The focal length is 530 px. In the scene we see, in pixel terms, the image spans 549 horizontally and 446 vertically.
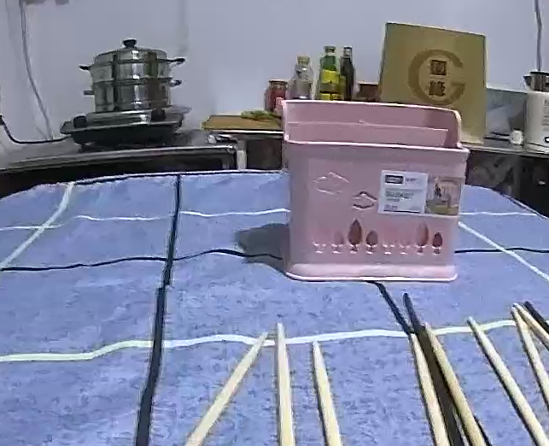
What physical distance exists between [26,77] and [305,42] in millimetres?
942

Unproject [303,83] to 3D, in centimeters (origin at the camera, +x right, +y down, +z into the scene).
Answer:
(10.4, -48.1, 175.5)

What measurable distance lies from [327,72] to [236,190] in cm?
116.3

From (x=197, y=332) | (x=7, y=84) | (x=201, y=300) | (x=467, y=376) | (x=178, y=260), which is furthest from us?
(x=7, y=84)

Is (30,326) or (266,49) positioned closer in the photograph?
(30,326)

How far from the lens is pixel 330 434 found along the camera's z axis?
22.7 centimetres

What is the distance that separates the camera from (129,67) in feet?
4.704

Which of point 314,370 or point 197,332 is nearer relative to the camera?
point 314,370

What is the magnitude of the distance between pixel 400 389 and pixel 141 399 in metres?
0.138

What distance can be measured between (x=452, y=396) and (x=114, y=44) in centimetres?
175.6

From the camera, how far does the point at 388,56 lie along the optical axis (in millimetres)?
1368

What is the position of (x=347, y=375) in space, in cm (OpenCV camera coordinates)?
(4.1, 8.3, 28.0)

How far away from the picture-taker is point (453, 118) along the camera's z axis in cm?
43.2

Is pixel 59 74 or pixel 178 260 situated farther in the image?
pixel 59 74

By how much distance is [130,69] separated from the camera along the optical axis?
1438 millimetres

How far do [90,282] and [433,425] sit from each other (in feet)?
0.932

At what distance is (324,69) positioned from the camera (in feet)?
5.681

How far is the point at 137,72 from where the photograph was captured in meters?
1.444

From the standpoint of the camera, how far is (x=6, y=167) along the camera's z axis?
130.9 cm

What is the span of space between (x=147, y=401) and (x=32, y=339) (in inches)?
4.47

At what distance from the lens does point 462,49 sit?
1317 millimetres

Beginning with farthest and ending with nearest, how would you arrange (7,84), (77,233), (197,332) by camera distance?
(7,84), (77,233), (197,332)

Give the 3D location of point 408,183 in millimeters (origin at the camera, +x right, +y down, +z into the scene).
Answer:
(105, -34, 404)
